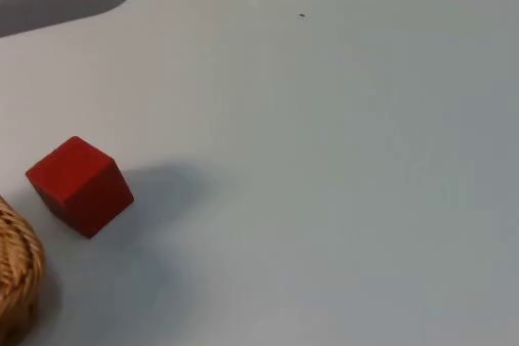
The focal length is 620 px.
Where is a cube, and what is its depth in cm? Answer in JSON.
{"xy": [81, 184], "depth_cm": 46.4}
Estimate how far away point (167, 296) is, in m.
0.458
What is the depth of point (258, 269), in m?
0.464
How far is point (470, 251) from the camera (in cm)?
45.6
